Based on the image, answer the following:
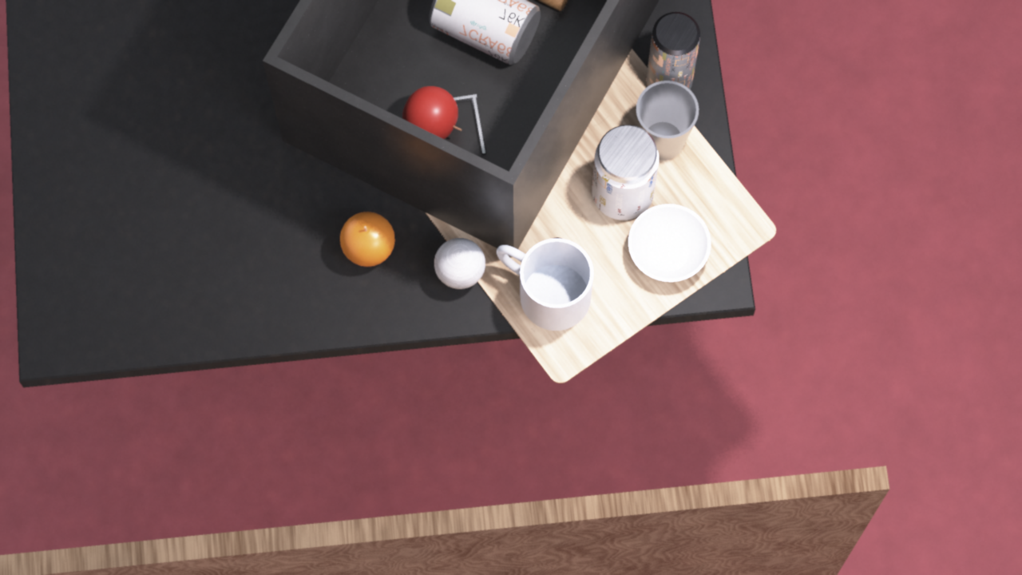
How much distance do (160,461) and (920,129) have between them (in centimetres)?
120.0

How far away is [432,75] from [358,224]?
22.1cm

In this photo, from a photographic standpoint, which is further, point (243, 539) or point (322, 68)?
point (322, 68)

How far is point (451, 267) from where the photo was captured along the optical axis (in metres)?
2.570

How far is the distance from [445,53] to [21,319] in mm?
570

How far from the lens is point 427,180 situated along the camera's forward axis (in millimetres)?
2543

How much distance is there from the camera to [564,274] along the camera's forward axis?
261.8cm

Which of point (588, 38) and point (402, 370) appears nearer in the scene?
point (588, 38)

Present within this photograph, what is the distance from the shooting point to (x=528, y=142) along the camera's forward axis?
243.6cm

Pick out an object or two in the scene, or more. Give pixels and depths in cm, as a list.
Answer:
- ball [459,263]: 256.8 cm
- hex key [477,119]: 267.4 cm

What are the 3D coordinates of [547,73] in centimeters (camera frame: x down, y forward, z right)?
(-24.7, 269.9, 4.2)

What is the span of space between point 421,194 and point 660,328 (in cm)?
81.2

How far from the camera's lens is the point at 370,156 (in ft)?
8.430

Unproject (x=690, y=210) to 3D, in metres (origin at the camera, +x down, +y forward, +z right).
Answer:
(-0.086, 2.611, 0.200)

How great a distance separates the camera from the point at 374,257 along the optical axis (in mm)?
2590

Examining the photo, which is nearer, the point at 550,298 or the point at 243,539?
the point at 243,539

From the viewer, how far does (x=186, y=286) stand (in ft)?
8.603

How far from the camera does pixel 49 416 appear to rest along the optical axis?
10.793ft
